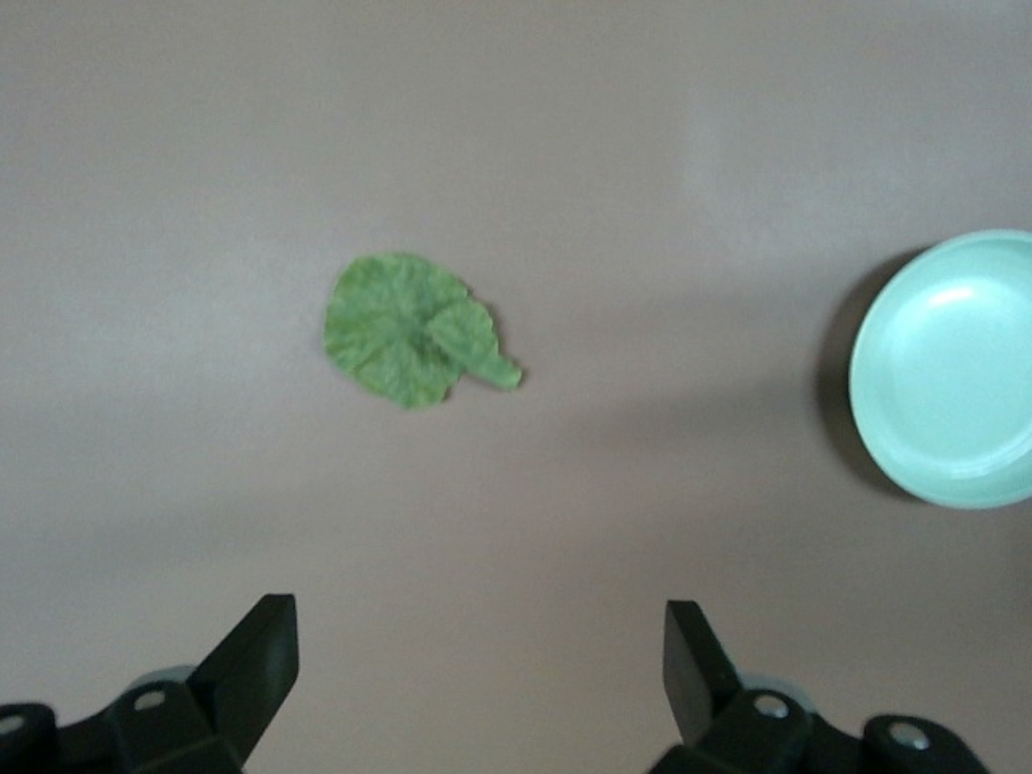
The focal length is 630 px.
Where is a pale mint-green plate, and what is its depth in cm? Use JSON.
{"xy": [940, 370], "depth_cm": 46.5}
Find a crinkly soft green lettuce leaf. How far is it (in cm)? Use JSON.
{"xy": [407, 329], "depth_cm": 45.5}
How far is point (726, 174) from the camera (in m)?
0.449
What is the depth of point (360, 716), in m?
0.500
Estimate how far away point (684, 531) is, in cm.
48.4
